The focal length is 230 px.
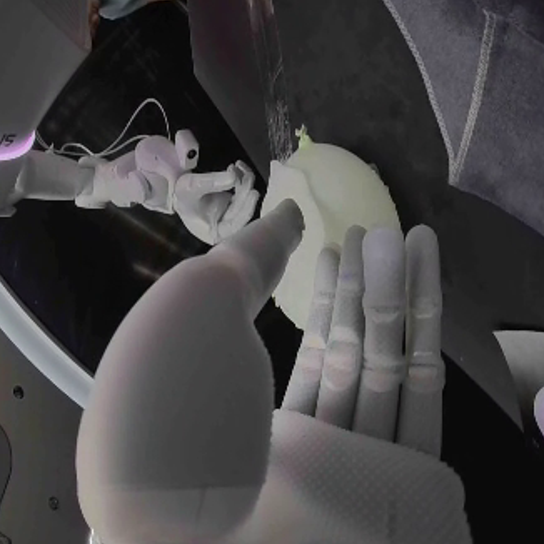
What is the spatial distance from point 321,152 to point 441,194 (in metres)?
0.113

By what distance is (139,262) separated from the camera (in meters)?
1.009

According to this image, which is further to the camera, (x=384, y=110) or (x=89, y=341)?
(x=89, y=341)

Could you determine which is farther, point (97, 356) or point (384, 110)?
point (97, 356)

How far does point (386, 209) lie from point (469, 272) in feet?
0.324

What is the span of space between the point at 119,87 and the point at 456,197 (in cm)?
121.8

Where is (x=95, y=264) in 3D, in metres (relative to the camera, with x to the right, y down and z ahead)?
(-0.883, -0.055, 0.937)

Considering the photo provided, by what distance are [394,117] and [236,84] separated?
13.85 inches

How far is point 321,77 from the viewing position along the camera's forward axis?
21.5 cm

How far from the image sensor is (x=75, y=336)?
96.2 centimetres

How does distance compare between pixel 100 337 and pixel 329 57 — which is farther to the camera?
pixel 100 337

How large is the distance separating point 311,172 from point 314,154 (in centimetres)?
2.3

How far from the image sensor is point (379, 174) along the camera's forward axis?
21.9cm

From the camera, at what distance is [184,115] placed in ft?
2.940

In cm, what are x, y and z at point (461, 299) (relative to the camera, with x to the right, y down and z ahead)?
(20.3, 1.7, 19.1)

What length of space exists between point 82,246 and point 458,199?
1.327 m

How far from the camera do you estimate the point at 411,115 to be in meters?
0.154

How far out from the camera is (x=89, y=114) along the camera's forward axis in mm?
753

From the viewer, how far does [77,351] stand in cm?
98.0

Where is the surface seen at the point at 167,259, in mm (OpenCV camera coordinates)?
(-515, -58, 1050)

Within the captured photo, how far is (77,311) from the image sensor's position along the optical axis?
942 millimetres
